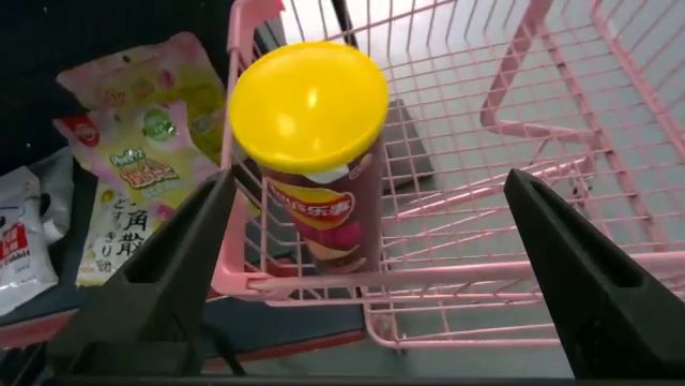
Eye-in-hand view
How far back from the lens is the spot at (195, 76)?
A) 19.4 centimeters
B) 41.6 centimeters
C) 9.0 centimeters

B

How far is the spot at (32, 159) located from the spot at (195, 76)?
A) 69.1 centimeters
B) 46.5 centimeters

B

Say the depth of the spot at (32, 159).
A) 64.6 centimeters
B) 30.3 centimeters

A

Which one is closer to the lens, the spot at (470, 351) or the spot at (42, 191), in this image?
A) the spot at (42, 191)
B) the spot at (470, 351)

A

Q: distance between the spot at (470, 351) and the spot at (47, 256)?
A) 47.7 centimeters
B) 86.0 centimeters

B

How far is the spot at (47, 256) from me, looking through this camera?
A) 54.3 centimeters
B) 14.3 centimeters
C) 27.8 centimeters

A

